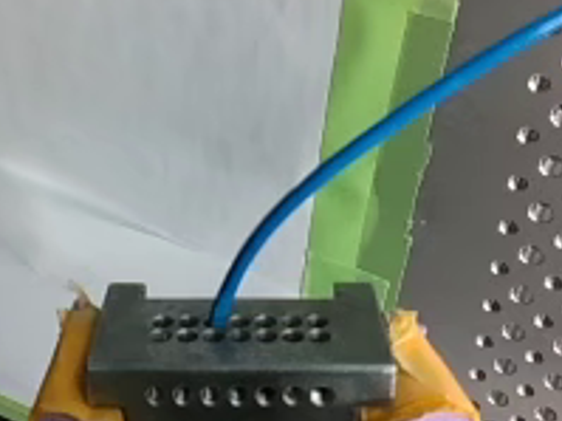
camera range to the spot at pixel [487, 252] (mm): 337
true distance the spot at pixel [461, 55] to the paper located at [88, 29] (mm): 171
the paper located at [88, 29] depth estimate (mm): 377
estimated depth of the spot at pixel [461, 190] (mm): 327
sensor-to-spot at pixel [18, 134] distance (mm): 450
